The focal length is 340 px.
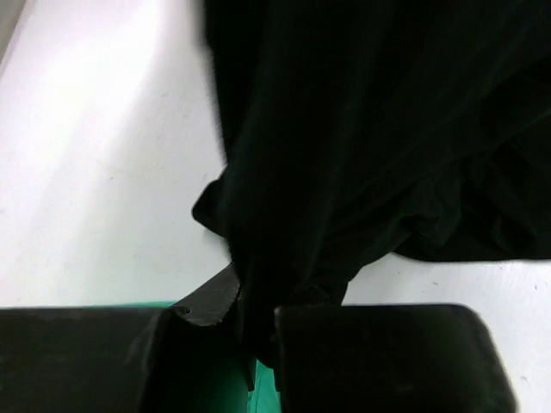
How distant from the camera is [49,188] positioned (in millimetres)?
347

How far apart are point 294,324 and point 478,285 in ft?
0.979

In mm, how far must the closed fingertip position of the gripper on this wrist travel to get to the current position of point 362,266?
157

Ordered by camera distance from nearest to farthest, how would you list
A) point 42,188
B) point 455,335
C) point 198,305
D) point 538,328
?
point 455,335 < point 198,305 < point 538,328 < point 42,188

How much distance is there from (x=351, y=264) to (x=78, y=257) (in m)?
0.264

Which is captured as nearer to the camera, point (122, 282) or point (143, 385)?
point (143, 385)

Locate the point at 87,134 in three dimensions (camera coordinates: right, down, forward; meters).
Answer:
(-0.199, -0.080, 0.350)

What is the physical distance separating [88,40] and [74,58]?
26 millimetres

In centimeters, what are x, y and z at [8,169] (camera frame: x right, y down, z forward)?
(-29.0, -4.5, 35.8)

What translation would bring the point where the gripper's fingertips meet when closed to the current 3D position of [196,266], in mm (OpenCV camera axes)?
(-70, 35, 163)

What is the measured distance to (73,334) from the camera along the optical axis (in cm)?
3.2

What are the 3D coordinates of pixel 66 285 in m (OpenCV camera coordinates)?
(-0.208, 0.073, 0.329)

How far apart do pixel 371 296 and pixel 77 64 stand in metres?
0.388

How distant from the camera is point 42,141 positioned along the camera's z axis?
0.357 meters

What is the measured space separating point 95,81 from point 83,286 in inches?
8.49

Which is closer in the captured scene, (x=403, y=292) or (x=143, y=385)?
(x=143, y=385)

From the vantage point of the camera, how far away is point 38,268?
0.336 meters

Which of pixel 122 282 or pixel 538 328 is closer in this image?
pixel 538 328

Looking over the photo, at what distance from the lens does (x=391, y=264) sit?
28.9 centimetres

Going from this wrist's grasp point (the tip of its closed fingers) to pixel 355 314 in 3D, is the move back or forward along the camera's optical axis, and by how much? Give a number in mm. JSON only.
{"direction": "back", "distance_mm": 116}

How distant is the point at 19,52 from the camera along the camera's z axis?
14.89 inches

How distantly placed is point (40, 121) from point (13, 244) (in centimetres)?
13.4

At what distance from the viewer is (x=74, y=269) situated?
330 millimetres

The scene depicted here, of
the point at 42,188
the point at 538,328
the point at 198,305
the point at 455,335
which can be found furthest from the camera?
the point at 42,188

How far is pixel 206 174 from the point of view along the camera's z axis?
32.4 cm

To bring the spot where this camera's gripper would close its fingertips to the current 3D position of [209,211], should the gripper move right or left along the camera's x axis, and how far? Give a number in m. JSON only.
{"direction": "left", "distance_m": 0.057}

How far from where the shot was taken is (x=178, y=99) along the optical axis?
1.116 ft
